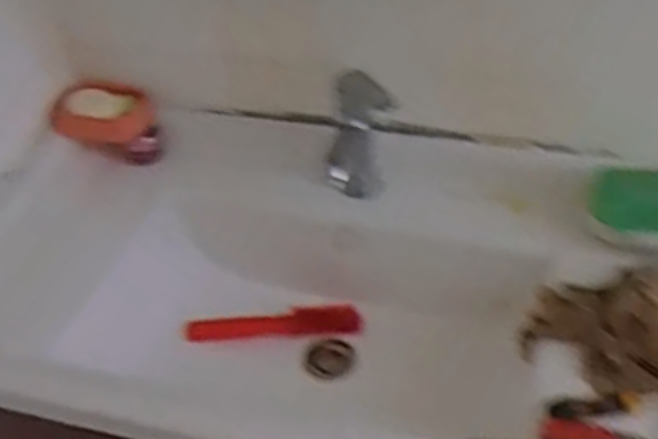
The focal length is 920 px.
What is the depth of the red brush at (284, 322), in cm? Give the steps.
Edges: (183, 327), (362, 318)
Physical size across the view ≈ 21.3 cm
Size in pixels = √((362 - 183)² + (327 - 318)²) = 179 px
Distance = focal length × physical size / size in pixels = 920 × 21.3 / 179 = 109.5 cm
